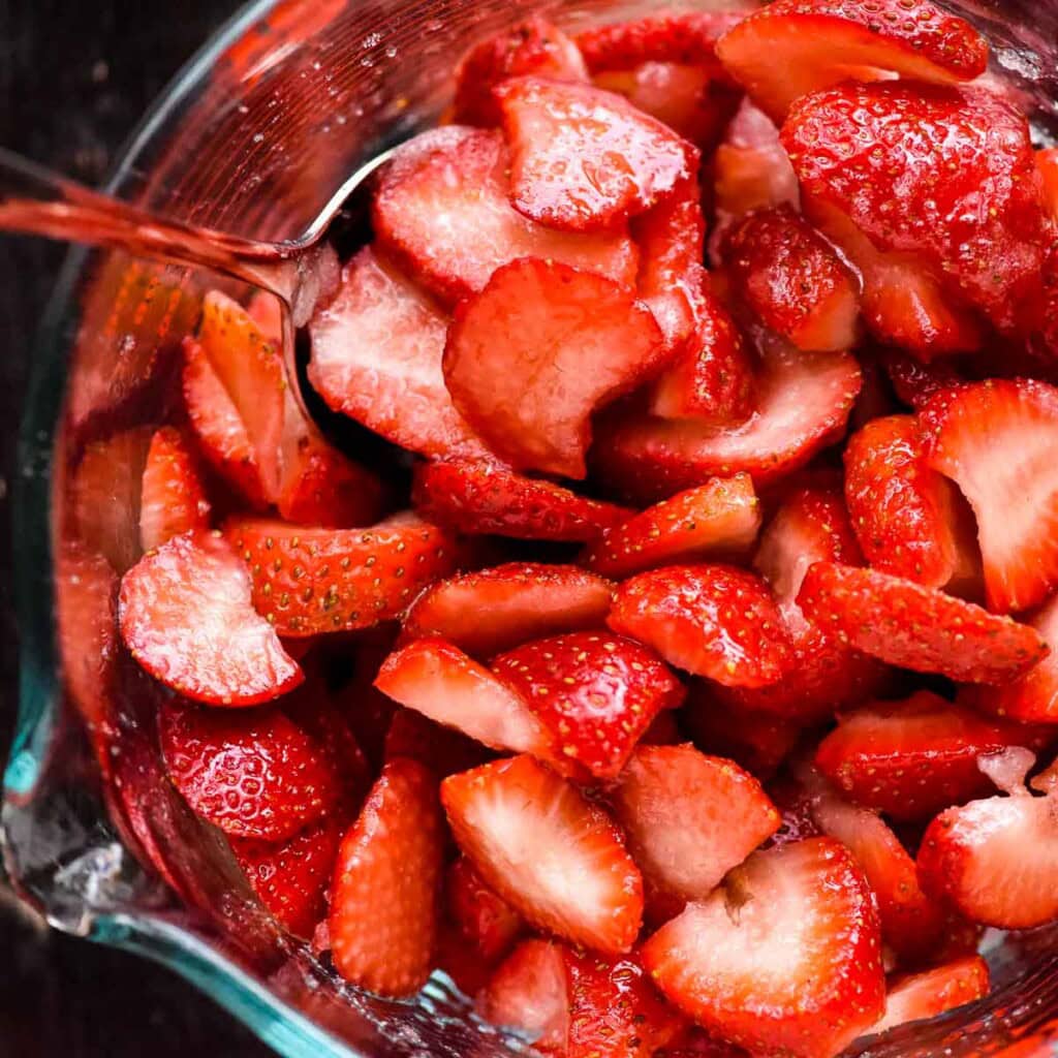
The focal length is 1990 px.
Straight-line distance, point (347, 297) to the sliced strawberry at (743, 446): 5.7 cm.
Measured from the camera, point (892, 739) is 24.7 cm away.
In camera coordinates, the strawberry slice at (474, 216) has a depth of 25.9 cm.
The whole strawberry piece at (389, 883) lies at a distance from the strawberry slice at (474, 216) of about 8.6 cm.
The depth of point (1008, 480) is 24.5 cm.
From point (1008, 480) to point (892, 739) it is 3.5 cm.
The camera sees the whole strawberry piece at (389, 883) at a depth of 24.6 cm.
